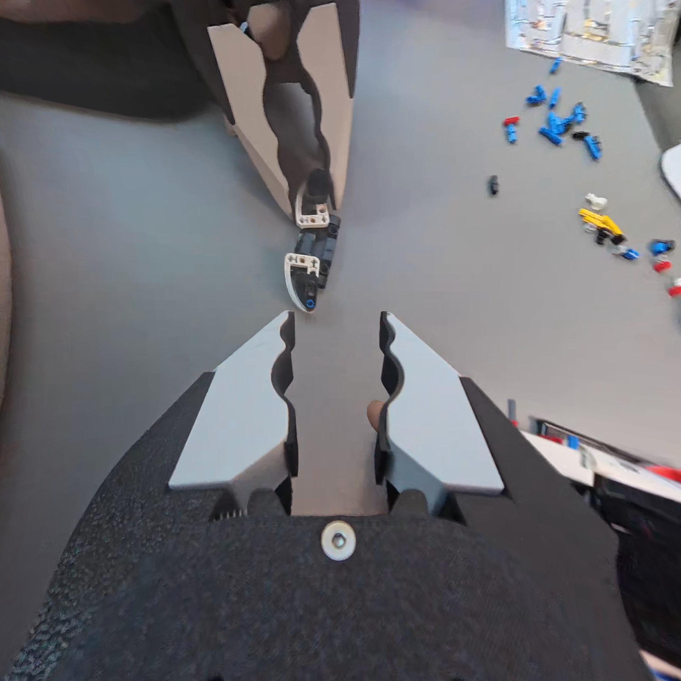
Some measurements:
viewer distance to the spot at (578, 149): 278 mm.
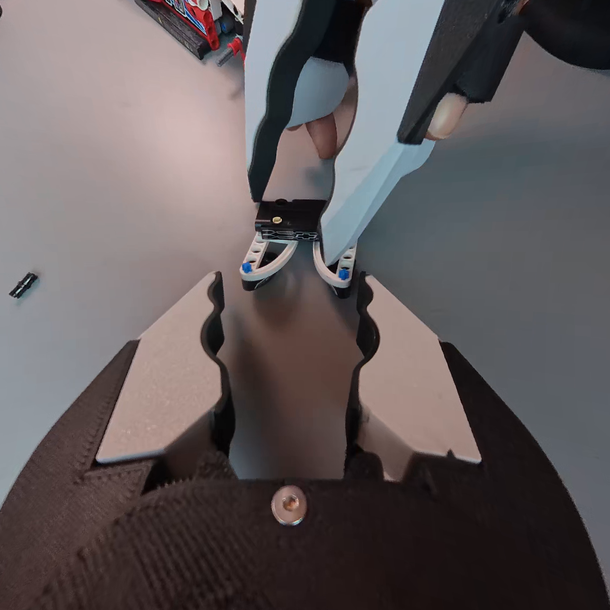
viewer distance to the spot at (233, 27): 216 mm.
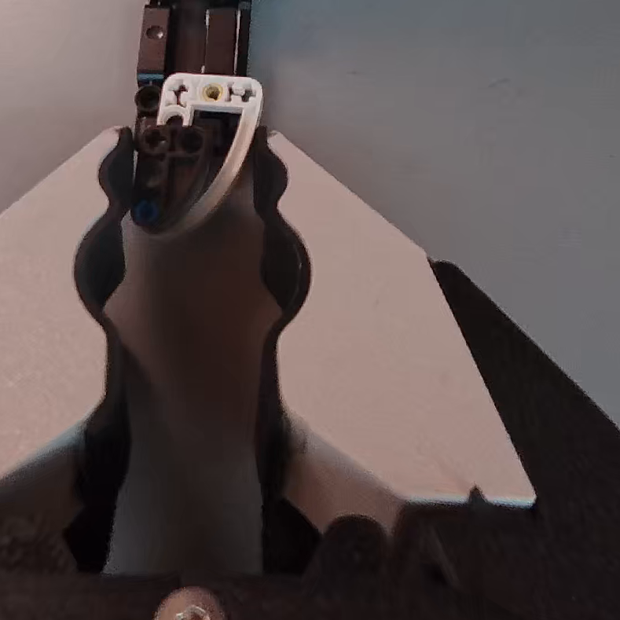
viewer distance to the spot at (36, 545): 60 mm.
